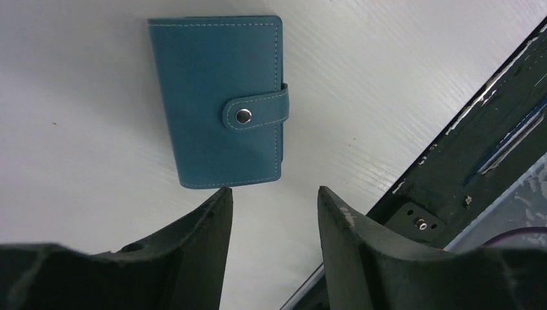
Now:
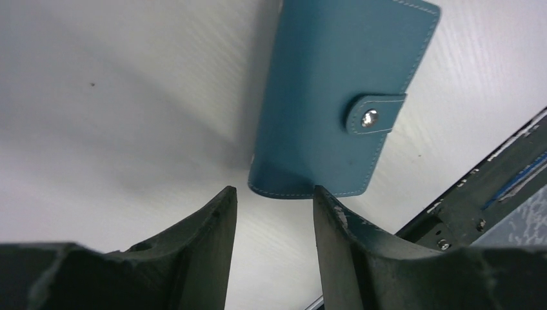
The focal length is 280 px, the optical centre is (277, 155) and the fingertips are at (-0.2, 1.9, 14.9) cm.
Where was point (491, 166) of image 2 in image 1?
[454, 140]
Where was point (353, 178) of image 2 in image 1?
[264, 166]
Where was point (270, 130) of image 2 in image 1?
[179, 136]
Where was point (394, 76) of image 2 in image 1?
[260, 78]
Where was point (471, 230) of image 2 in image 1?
[457, 208]
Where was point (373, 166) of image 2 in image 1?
[278, 154]
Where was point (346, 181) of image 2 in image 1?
[258, 168]
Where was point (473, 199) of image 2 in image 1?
[446, 175]
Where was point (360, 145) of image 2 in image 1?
[255, 138]
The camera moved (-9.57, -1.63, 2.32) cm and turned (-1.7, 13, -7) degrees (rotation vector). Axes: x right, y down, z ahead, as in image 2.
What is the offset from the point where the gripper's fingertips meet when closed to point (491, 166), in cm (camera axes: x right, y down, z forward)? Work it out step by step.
Match in image 1: (454, 140)
Lens distortion: small
With the camera's turn undone = (454, 140) rotated by (1.7, -13, 7) degrees = (376, 149)
Parallax in x = 376 - 491 = -115 px
Pixels from centre = 376 - 277 = 99 px
Depth = (focal length · move right - pixels from centre · move ahead) / parallax = (280 · (-9.57) - 99 · 2.32) / (-115) = (-2679.6 - 229.68) / (-115) = -2909.28 / (-115) = 25.3 cm
Right of the camera ≈ 19.6 cm
Down from the camera ≈ 1.0 cm
Offset = (right, down, depth) - fingertips = (19.6, 1.0, 25.3) - (-0.2, 1.9, 14.9) = (19.8, -0.9, 10.4) cm
Would closing now pinch that exact spot? no
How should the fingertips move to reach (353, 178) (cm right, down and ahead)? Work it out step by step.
Match in image 1: (264, 166)
Lens distortion: small
With the camera's turn undone = (264, 166) rotated by (1.7, -13, 7) degrees = (198, 152)
Parallax in x = 198 - 353 = -155 px
Pixels from centre = 198 - 277 = -79 px
Depth = (focal length · move right - pixels from centre · move ahead) / parallax = (280 · (-9.57) - (-79) · 2.32) / (-155) = (-2679.6 - (-183.28)) / (-155) = -2496.32 / (-155) = 16.1 cm
Right of the camera = (x - centre x) · depth / focal length = (353 - 277) · 16.1 / 280 = 4.4 cm
Down from the camera = (y - centre y) · depth / focal length = (178 - 155) · 16.1 / 280 = 1.3 cm
Offset = (right, down, depth) - fingertips = (4.4, 1.3, 16.1) - (-0.2, 1.9, 14.9) = (4.6, -0.6, 1.2) cm
Would closing now pinch that exact spot? maybe
